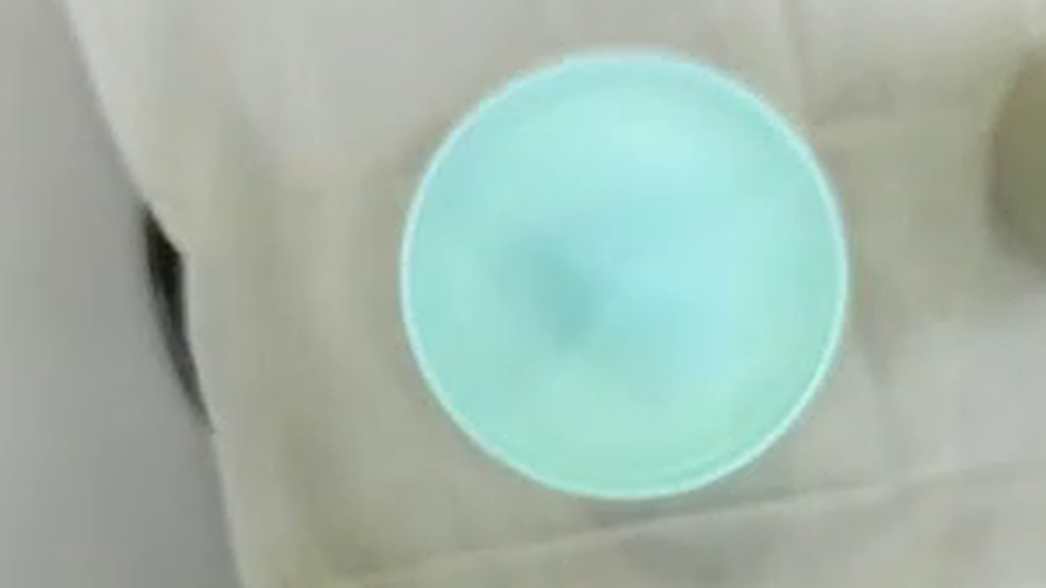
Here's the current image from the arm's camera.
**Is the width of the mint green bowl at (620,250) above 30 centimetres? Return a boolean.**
false

